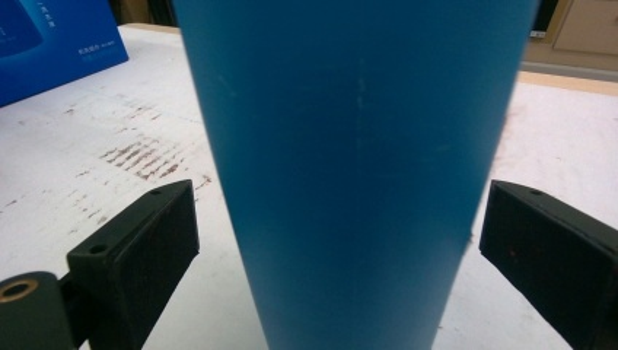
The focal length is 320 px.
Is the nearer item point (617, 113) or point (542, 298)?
point (542, 298)

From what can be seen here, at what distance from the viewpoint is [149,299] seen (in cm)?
6.8

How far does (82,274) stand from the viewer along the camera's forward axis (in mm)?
58

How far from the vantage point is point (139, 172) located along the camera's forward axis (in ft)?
0.764

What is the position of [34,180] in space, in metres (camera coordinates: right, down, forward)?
(-0.204, 0.004, 0.233)

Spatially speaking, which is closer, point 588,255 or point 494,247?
point 588,255

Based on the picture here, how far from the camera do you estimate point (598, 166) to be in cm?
20.6

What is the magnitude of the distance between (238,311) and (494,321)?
0.112 m

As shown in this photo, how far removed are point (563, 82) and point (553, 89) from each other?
27mm

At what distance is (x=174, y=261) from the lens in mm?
79

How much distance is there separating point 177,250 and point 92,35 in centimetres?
43.7

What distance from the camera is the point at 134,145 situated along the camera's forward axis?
264 mm

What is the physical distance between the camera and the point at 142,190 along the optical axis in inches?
8.52

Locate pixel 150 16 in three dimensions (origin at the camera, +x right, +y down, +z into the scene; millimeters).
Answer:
(-958, -959, 1911)

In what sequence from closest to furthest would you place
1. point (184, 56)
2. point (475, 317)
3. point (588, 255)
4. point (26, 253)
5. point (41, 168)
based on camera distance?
1. point (588, 255)
2. point (475, 317)
3. point (26, 253)
4. point (41, 168)
5. point (184, 56)

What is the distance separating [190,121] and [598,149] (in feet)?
1.052

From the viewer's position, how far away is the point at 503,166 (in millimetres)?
213
